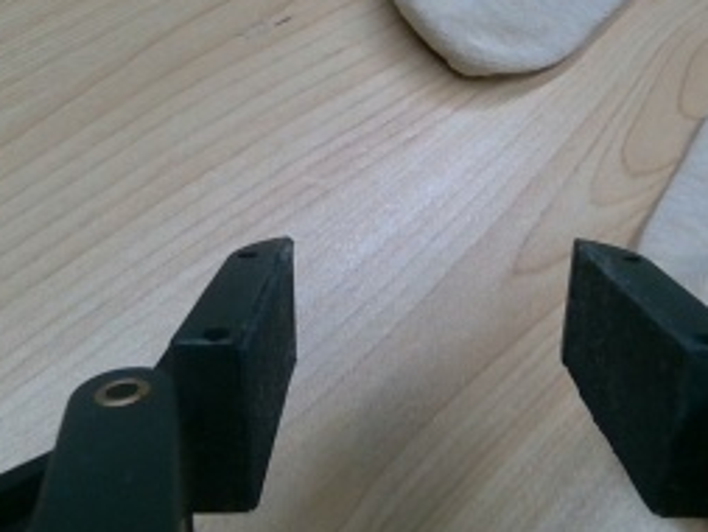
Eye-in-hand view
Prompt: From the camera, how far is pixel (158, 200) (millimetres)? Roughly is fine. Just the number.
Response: 156

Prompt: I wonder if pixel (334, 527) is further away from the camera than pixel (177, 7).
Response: No

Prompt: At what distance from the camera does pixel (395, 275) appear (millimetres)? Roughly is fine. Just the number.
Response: 146

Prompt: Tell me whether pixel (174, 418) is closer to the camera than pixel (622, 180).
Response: Yes

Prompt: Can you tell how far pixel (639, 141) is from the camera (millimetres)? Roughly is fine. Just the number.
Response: 166

